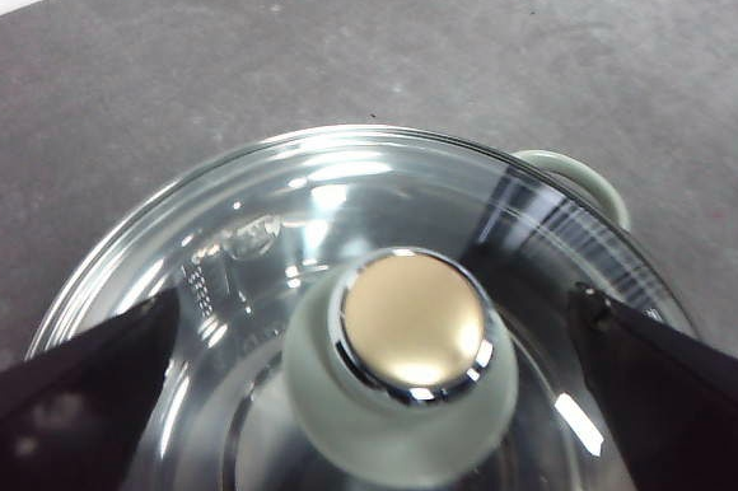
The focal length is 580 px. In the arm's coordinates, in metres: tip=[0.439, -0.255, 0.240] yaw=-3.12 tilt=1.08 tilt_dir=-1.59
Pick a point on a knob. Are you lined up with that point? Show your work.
Knob: pixel (400, 365)
Spot straight below the gripper: (369, 357)
Gap right in the picture ≈ 0.009 m
Gap up in the picture ≈ -0.002 m
Picture right, in the arm's axes = (cos(yaw), sin(yaw)) = (cos(-3.12), sin(-3.12)) = (-1.000, -0.022)
Picture up, in the arm's axes = (-sin(yaw), cos(yaw)) = (0.022, -1.000)
Move = gap right × picture right + gap up × picture up = 0.009 × (-1.000, -0.022) + (-0.002) × (0.022, -1.000) = (-0.009, 0.002) m
New position = tip + move = (0.439, -0.255) + (-0.009, 0.002) = (0.430, -0.253) m
Length of the move = √((-0.009)² + 0.002²) = 0.009 m
Lined up (within 0.02 m)? 0.009 < 0.02, so yes
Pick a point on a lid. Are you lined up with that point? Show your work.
Lid: pixel (279, 227)
Spot straight below the gripper: (369, 357)
Gap right in the picture ≈ -0.037 m
Gap up in the picture ≈ 0.095 m
Picture right, in the arm's axes = (cos(yaw), sin(yaw)) = (cos(-3.12), sin(-3.12)) = (-1.000, -0.022)
Picture up, in the arm's axes = (-sin(yaw), cos(yaw)) = (0.022, -1.000)
Move = gap right × picture right + gap up × picture up = -0.037 × (-1.000, -0.022) + 0.095 × (0.022, -1.000) = (0.039, -0.094) m
New position = tip + move = (0.439, -0.255) + (0.039, -0.094) = (0.478, -0.349) m
Length of the move = √(0.039² + (-0.094)²) = 0.102 m
Lined up (within 0.02 m)? 0.102 ≥ 0.02, so no
